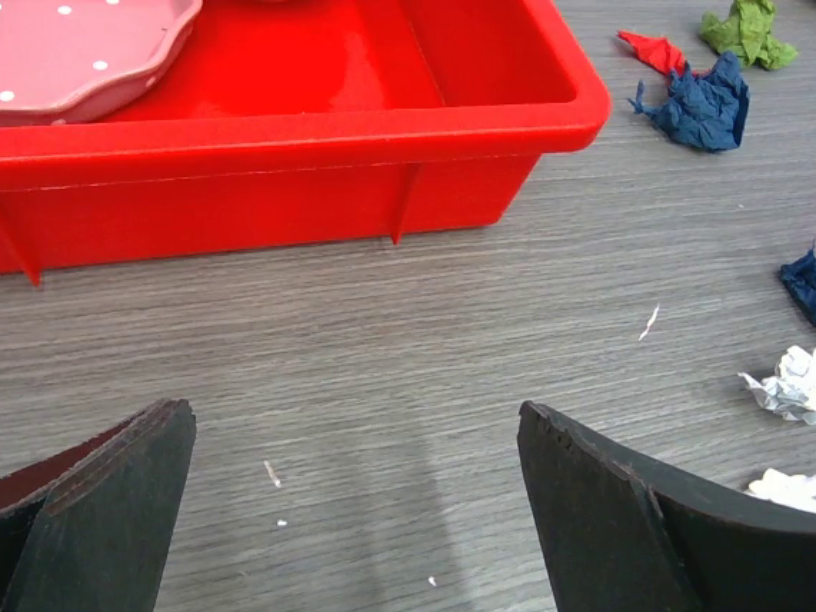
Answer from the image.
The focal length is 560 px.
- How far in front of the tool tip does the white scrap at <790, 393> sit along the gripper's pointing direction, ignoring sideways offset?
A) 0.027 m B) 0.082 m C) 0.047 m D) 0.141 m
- C) 0.047 m
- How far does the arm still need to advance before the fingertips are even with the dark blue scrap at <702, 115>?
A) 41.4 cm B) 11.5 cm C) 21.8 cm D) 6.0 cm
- C) 21.8 cm
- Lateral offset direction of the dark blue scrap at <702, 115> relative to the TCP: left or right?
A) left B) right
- B) right
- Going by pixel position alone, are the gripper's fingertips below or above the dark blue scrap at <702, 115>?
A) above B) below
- B) below
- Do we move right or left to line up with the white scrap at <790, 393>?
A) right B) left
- A) right
